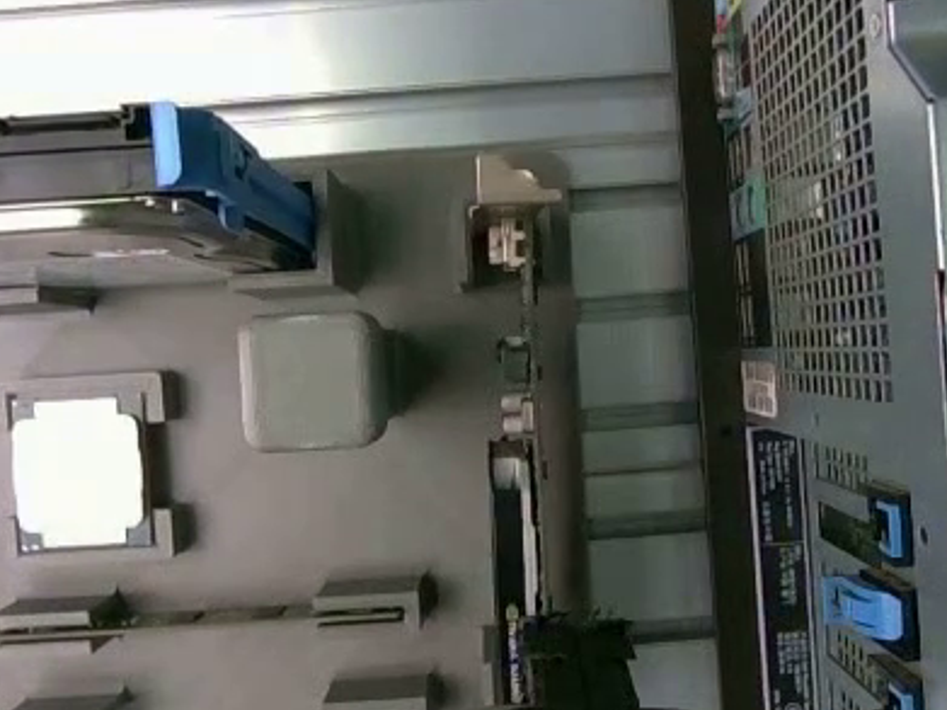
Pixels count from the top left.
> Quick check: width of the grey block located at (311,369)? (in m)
My estimate is 0.031 m.
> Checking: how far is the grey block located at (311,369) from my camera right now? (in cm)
20.0 cm, roughly.
